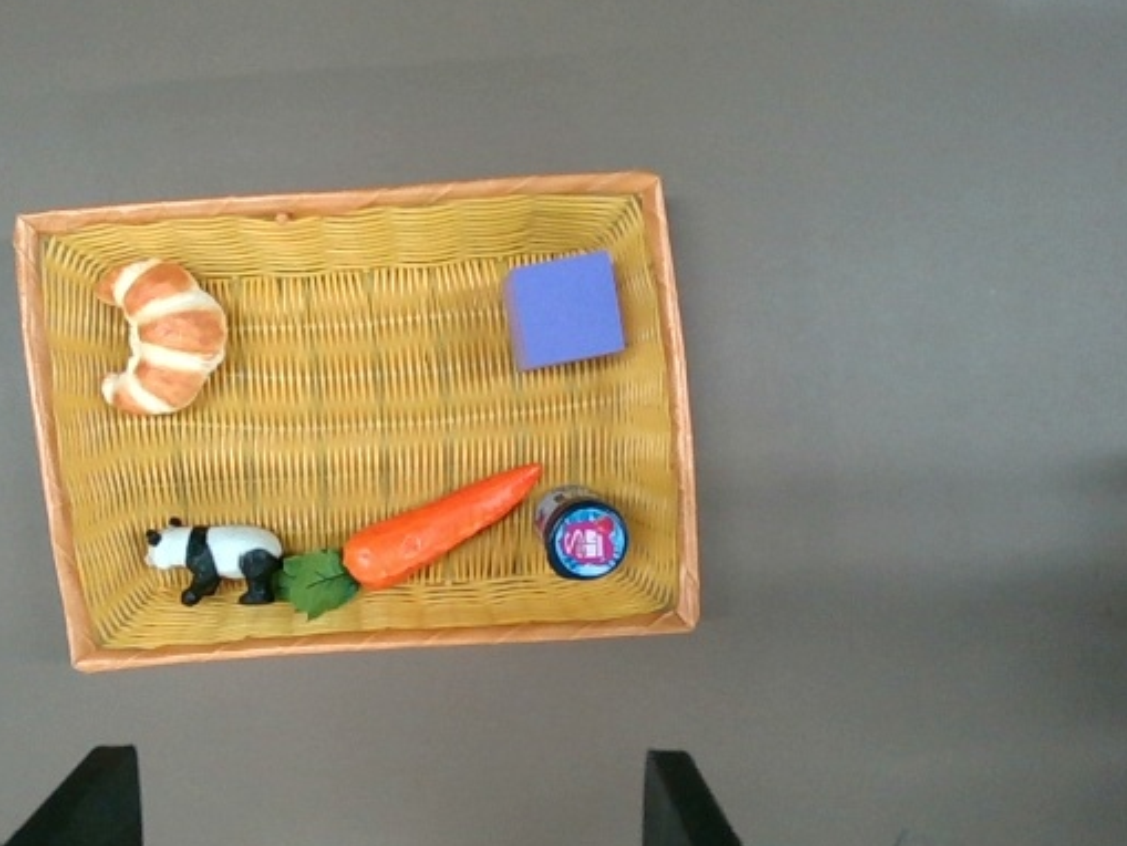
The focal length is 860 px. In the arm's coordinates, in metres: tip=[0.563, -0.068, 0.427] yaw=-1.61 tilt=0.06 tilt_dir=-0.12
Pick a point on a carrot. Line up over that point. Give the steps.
Carrot: at (417, 539)
Spot straight below the gripper: (428, 554)
Gap right in the image ≈ -0.007 m
Gap up in the image ≈ 0.011 m
Image right, in the arm's axes = (cos(yaw), sin(yaw)) = (cos(-1.61), sin(-1.61)) = (-0.039, -0.999)
Image up, in the arm's axes = (-sin(yaw), cos(yaw)) = (0.999, -0.039)
Move = gap right × image right + gap up × image up = -0.007 × (-0.039, -0.999) + 0.011 × (0.999, -0.039) = (0.011, 0.007) m
Target = tip + move = (0.563, -0.068) + (0.011, 0.007) = (0.574, -0.061) m
Length of the move = √(0.011² + 0.007²) = 0.013 m
Lined up before the move (within 0.02 m)? 0.013 < 0.02, so yes
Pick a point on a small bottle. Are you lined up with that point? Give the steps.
Small bottle: at (583, 532)
Spot straight below the gripper: (428, 554)
Gap right in the image ≈ 0.091 m
Gap up in the image ≈ 0.018 m
Image right, in the arm's axes = (cos(yaw), sin(yaw)) = (cos(-1.61), sin(-1.61)) = (-0.039, -0.999)
Image up, in the arm's axes = (-sin(yaw), cos(yaw)) = (0.999, -0.039)
Move = gap right × image right + gap up × image up = 0.091 × (-0.039, -0.999) + 0.018 × (0.999, -0.039) = (0.014, -0.092) m
Target = tip + move = (0.563, -0.068) + (0.014, -0.092) = (0.577, -0.160) m
Length of the move = √(0.014² + (-0.092)²) = 0.093 m
Lined up (within 0.02 m)? 0.093 ≥ 0.02, so no
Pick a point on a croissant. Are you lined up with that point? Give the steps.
Croissant: at (176, 317)
Spot straight below the gripper: (428, 554)
Gap right in the image ≈ -0.152 m
Gap up in the image ≈ 0.152 m
Image right, in the arm's axes = (cos(yaw), sin(yaw)) = (cos(-1.61), sin(-1.61)) = (-0.039, -0.999)
Image up, in the arm's axes = (-sin(yaw), cos(yaw)) = (0.999, -0.039)
Move = gap right × image right + gap up × image up = -0.152 × (-0.039, -0.999) + 0.152 × (0.999, -0.039) = (0.158, 0.146) m
Target = tip + move = (0.563, -0.068) + (0.158, 0.146) = (0.721, 0.078) m
Length of the move = √(0.158² + 0.146²) = 0.215 m
Lined up (within 0.02 m)? 0.215 ≥ 0.02, so no
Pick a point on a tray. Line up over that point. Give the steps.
Tray: at (366, 395)
Spot straight below the gripper: (428, 554)
Gap right in the image ≈ -0.040 m
Gap up in the image ≈ 0.106 m
Image right, in the arm's axes = (cos(yaw), sin(yaw)) = (cos(-1.61), sin(-1.61)) = (-0.039, -0.999)
Image up, in the arm's axes = (-sin(yaw), cos(yaw)) = (0.999, -0.039)
Move = gap right × image right + gap up × image up = -0.040 × (-0.039, -0.999) + 0.106 × (0.999, -0.039) = (0.107, 0.036) m
Target = tip + move = (0.563, -0.068) + (0.107, 0.036) = (0.670, -0.032) m
Length of the move = √(0.107² + 0.036²) = 0.113 m
Lined up before the move (within 0.02 m)? 0.113 ≥ 0.02, so no
